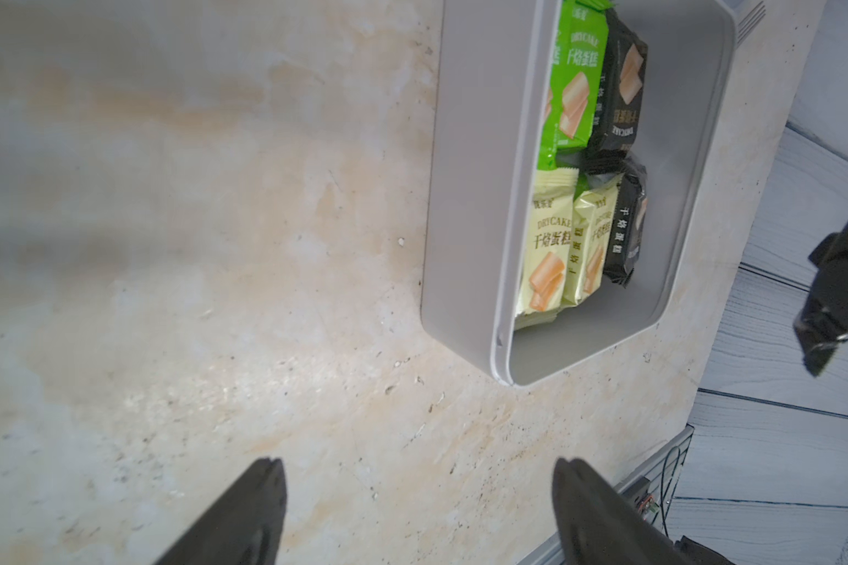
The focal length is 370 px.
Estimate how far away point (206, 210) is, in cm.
12.9
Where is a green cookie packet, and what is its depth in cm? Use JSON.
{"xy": [581, 24], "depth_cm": 18.5}
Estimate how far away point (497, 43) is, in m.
0.143
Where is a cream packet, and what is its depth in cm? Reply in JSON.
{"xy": [548, 244], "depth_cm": 19.9}
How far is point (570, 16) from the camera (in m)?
0.174
